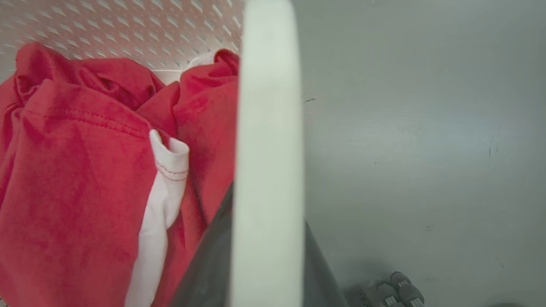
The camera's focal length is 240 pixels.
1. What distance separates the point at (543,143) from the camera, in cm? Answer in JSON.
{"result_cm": 27.9}
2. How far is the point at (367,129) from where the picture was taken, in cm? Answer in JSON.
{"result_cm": 31.1}
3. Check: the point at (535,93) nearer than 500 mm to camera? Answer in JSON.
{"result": true}
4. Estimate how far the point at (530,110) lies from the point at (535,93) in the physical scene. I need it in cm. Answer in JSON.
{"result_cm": 2.0}
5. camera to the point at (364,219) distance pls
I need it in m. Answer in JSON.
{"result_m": 0.304}
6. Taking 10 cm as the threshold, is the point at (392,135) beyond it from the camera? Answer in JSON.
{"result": true}
